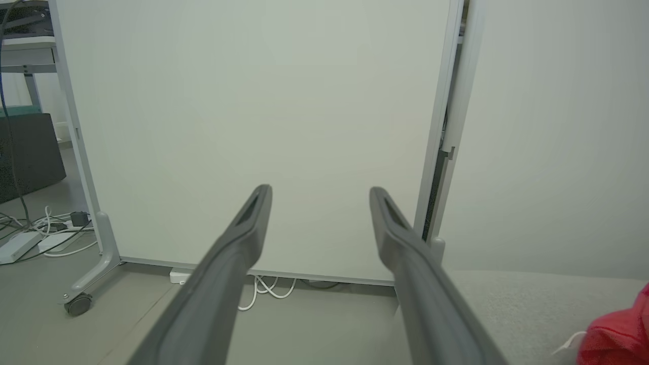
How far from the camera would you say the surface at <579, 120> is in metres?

0.562

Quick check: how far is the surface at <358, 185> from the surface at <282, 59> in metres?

0.363

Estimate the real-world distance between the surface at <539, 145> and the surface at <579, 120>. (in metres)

0.106

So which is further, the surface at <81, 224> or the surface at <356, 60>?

surface at <81, 224>

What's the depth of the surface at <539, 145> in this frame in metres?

0.590

